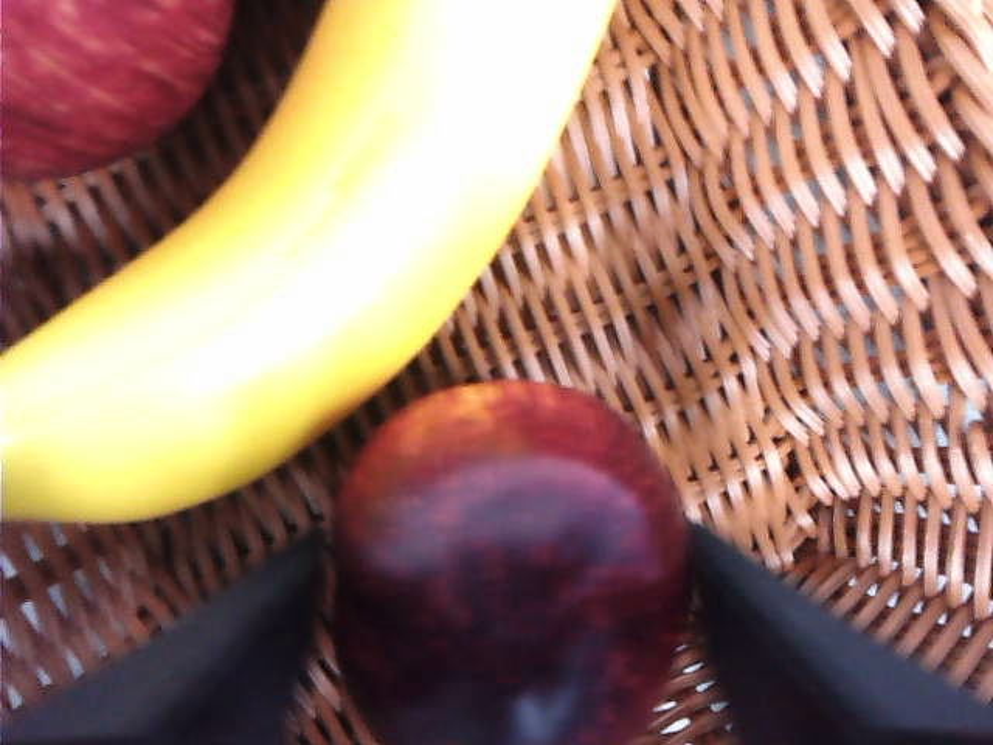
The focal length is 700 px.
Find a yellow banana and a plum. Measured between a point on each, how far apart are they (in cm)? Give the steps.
Yellow banana: at (312, 280), depth ≈ 10.0 cm
Plum: at (512, 561), depth ≈ 9.0 cm
Offset across the image ≈ 4.7 cm
Depth offset = 10.0 - 9.0 = 1.0 cm
Distance = √(offset across the image² + depth offset²) = √(4.7² + 1.0²) = 4.8 cm
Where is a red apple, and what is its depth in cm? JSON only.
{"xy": [93, 64], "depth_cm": 9.3}
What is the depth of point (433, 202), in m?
0.101
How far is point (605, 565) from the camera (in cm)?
9.2
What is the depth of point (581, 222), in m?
0.150
